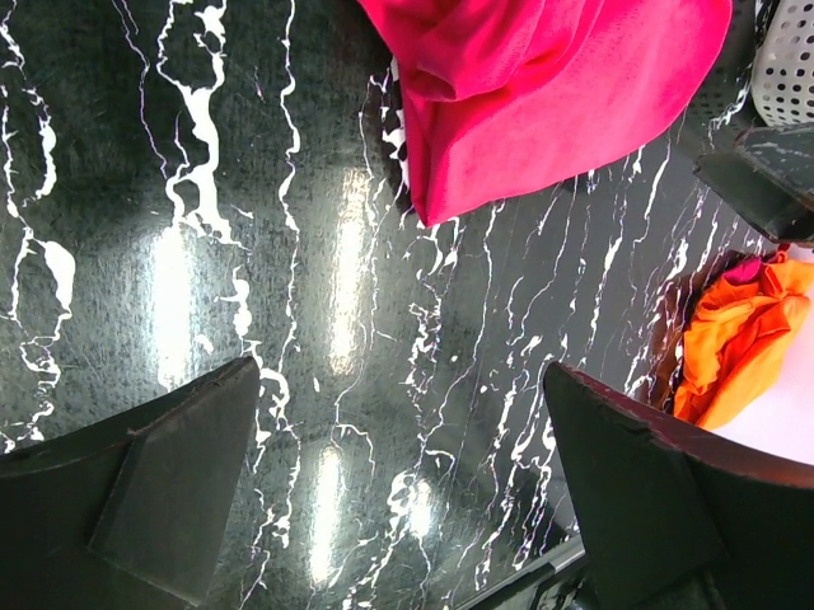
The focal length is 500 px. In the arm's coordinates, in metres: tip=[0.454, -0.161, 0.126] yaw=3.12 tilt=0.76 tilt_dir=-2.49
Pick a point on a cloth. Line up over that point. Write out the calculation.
Cloth: at (527, 94)
Going straight down, the gripper lands at: (261, 269)
Offset right in the image ≈ 0.104 m
Offset up in the image ≈ 0.077 m
Image right, in the arm's axes = (cos(yaw), sin(yaw)) = (cos(3.12), sin(3.12)) = (-1.000, 0.022)
Image up, in the arm's axes = (-sin(yaw), cos(yaw)) = (-0.022, -1.000)
Move = offset right × image right + offset up × image up = 0.104 × (-1.000, 0.022) + 0.077 × (-0.022, -1.000) = (-0.106, -0.075) m
New position = tip + move = (0.454, -0.161) + (-0.106, -0.075) = (0.348, -0.236) m
Length of the move = √((-0.106)² + (-0.075)²) = 0.130 m
Lined up before the move (within 0.02 m)? 0.130 ≥ 0.02, so no
